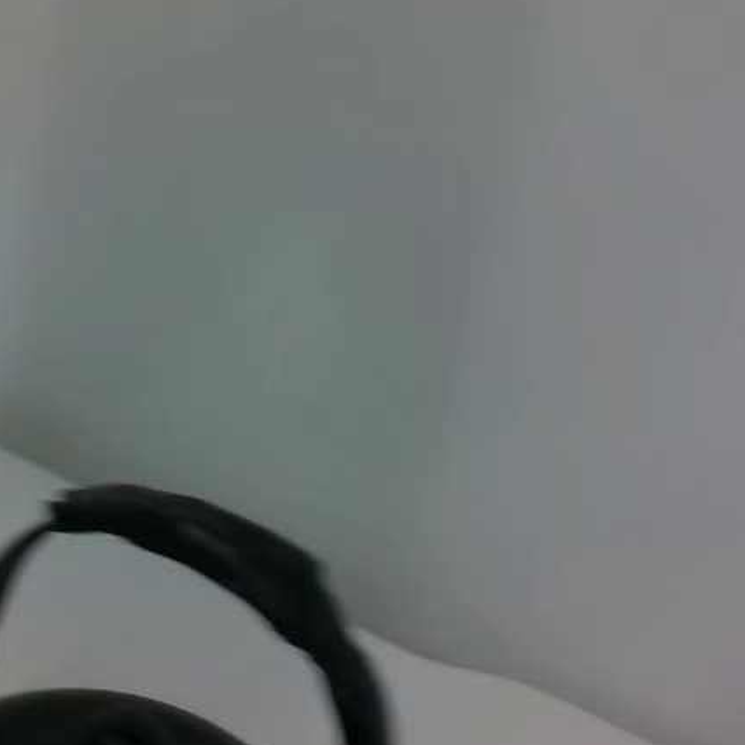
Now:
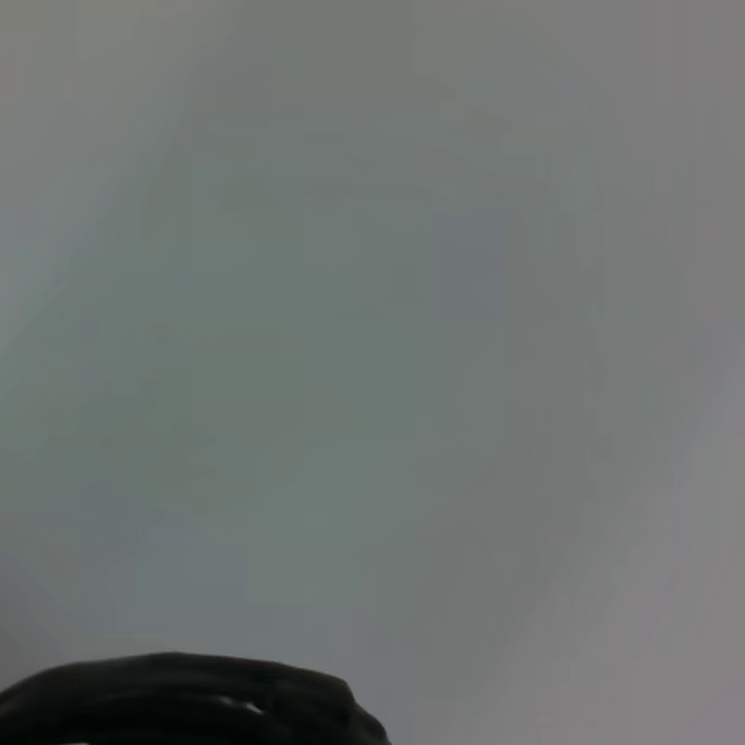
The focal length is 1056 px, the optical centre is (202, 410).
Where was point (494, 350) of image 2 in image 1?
[378, 65]
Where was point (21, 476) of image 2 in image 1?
[76, 322]
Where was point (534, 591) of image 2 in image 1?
[468, 249]
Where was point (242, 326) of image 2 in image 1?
[191, 131]
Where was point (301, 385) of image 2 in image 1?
[248, 160]
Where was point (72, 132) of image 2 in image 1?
[24, 33]
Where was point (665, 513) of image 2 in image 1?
[545, 140]
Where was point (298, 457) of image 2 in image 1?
[264, 219]
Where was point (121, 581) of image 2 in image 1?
[171, 374]
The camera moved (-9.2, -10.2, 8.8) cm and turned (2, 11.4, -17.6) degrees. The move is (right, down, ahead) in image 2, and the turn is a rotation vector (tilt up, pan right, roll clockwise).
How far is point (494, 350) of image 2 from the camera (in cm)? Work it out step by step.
In image 1: (378, 65)
Lens distortion: small
With the camera's turn undone = (378, 65) rotated by (-2, -11.4, 17.6) degrees = (256, 147)
Disparity in x = 256 − 494 = -238 px
Pixels from centre = 256 − 202 = 54 px
Depth = (focal length × move right − pixels from centre × move ahead) / disparity = (1056 × (-9.2) − 54 × 8.8) / (-238) = (-9715.2 − 475.2) / (-238) = -10190.4 / (-238) = 42.8 cm
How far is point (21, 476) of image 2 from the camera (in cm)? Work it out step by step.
In image 1: (76, 322)
Lens distortion: small
With the camera's turn undone = (76, 322) rotated by (-2, -11.4, 17.6) degrees = (-112, 287)
Disparity in y = 287 − 476 = -189 px
Pixels from centre = 287 − 410 = -123 px
Depth = (focal length × move down − pixels from centre × move ahead) / disparity = (1056 × (-10.2) − (-123) × 8.8) / (-189) = (-10771.2 − (-1082.4)) / (-189) = -9688.8 / (-189) = 51.3 cm
